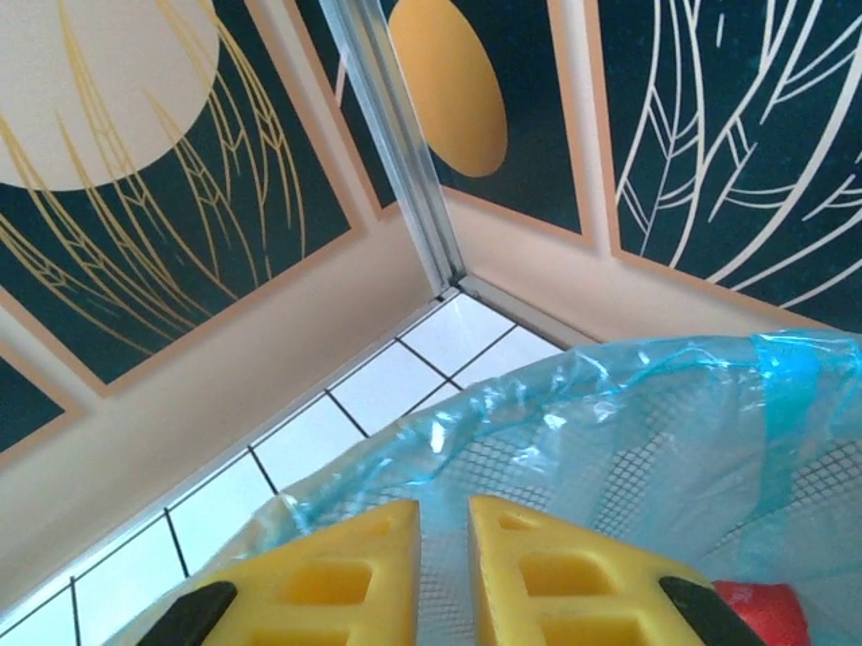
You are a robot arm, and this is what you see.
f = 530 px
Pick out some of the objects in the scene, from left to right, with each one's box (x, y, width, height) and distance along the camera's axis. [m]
blue plastic bag: [206, 332, 656, 313]; 0.145 m
red object: [714, 581, 97, 65]; 0.169 m

